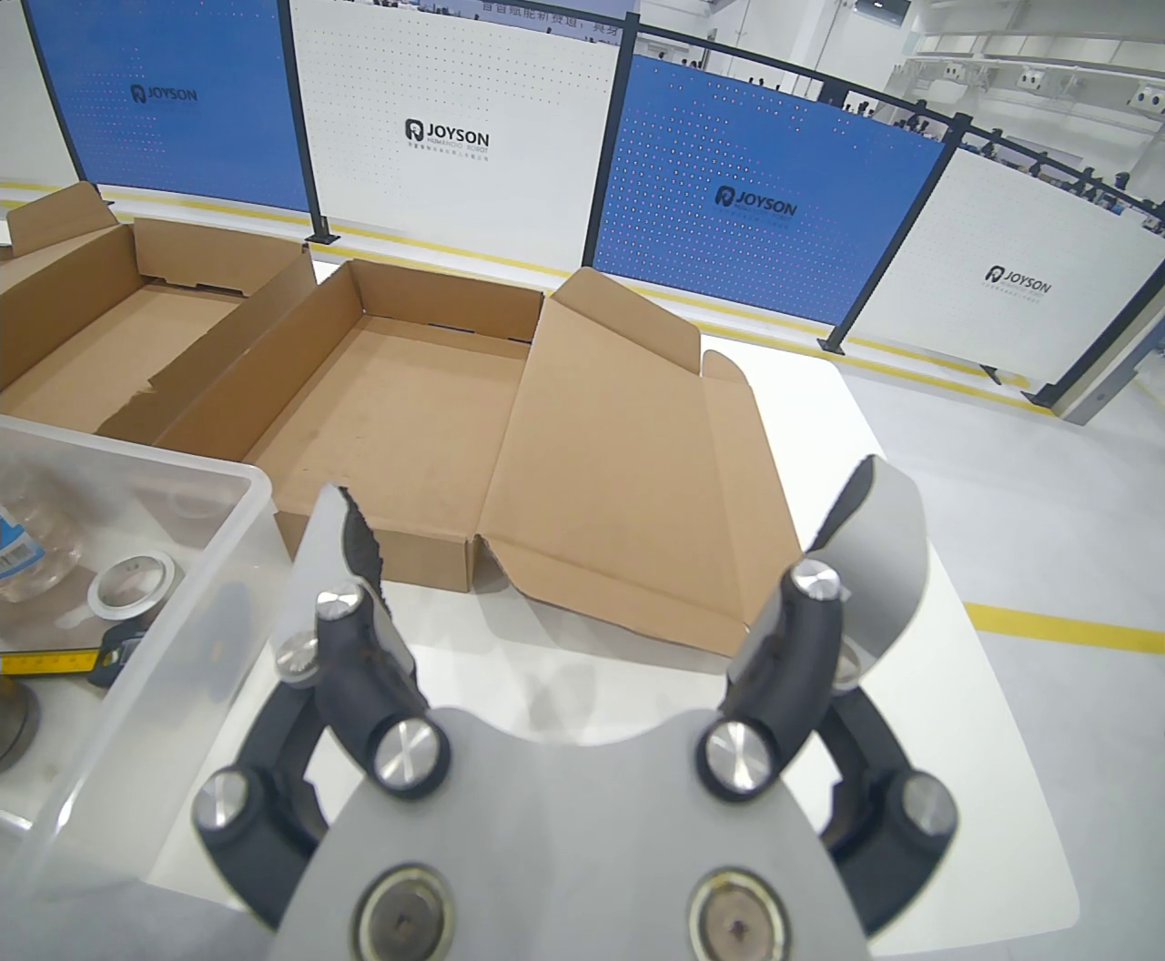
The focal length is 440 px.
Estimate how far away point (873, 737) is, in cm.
7.1
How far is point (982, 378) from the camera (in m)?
2.488
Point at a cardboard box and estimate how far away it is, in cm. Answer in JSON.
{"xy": [612, 469], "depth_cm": 34.5}
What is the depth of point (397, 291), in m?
0.478
